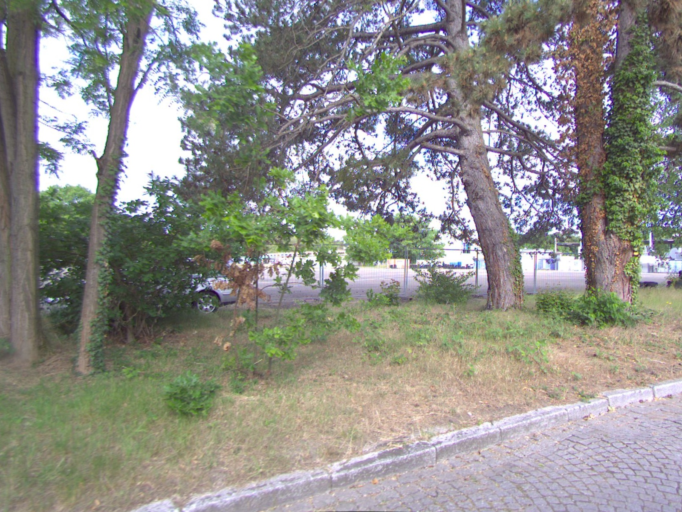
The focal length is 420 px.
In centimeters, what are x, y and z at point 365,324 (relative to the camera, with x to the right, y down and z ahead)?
(46, 121, 766)

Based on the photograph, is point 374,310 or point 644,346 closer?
point 644,346

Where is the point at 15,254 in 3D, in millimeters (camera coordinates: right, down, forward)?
(-3573, -20, 4819)

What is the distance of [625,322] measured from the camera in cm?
750

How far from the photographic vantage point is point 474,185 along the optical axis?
9.97 metres

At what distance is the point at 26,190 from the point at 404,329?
16.3 ft

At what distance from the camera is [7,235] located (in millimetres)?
5120

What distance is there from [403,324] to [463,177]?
193 inches

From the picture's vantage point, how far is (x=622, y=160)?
7816mm

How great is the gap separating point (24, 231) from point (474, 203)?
333 inches

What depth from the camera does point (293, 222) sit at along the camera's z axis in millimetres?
3791

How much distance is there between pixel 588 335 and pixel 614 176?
3245 mm

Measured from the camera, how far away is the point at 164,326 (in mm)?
7683

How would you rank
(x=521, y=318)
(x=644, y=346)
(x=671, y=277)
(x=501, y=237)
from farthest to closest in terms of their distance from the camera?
1. (x=671, y=277)
2. (x=501, y=237)
3. (x=521, y=318)
4. (x=644, y=346)

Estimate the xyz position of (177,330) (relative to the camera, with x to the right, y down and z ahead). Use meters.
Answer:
(-2.88, 1.25, 7.57)

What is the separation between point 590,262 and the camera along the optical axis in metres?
8.31

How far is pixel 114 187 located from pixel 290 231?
2.47 m

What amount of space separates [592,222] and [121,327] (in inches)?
357

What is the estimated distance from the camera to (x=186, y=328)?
7.74m

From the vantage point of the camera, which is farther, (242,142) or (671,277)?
(671,277)

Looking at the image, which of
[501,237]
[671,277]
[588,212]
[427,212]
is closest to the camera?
[588,212]

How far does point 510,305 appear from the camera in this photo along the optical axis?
953 cm
